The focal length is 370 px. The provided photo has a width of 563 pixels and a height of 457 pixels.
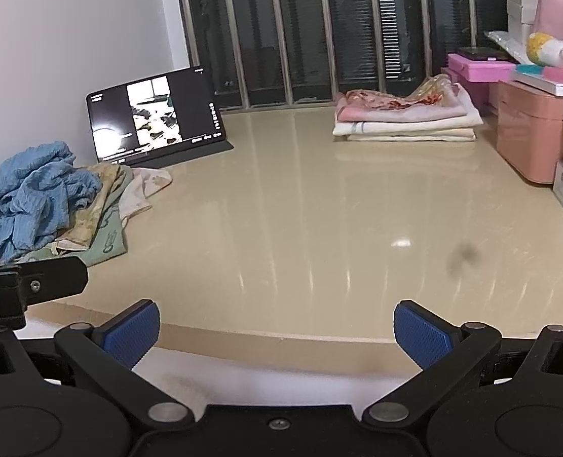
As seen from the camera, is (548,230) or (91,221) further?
(91,221)

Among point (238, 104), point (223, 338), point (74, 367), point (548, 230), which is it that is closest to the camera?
point (74, 367)

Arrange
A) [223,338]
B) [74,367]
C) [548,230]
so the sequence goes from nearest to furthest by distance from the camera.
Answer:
[74,367] < [223,338] < [548,230]

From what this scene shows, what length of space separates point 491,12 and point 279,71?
2.000ft

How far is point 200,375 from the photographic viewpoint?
33.7cm

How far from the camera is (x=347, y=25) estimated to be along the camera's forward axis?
897mm

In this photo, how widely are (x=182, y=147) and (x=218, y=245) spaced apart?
41.2 centimetres

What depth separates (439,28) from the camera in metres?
0.822

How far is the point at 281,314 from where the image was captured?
0.317 metres

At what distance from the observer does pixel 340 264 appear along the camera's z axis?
1.202ft

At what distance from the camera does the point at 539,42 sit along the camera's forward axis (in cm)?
44.0

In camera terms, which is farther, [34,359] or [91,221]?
[91,221]

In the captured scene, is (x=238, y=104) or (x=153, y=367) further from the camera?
(x=238, y=104)

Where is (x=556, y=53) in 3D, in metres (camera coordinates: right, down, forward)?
(0.421, -0.260, 0.413)

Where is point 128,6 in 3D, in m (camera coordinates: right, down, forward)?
(-0.413, -0.593, 0.826)

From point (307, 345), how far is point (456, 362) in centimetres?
22.9

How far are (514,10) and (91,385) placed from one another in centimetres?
96.0

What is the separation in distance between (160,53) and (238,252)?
87.1cm

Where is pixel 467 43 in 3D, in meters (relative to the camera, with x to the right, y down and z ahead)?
(0.488, -0.478, 0.812)

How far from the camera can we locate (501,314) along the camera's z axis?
0.886 ft

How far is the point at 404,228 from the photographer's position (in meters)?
0.404

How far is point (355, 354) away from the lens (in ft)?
0.920

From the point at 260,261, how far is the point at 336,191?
17.5 cm
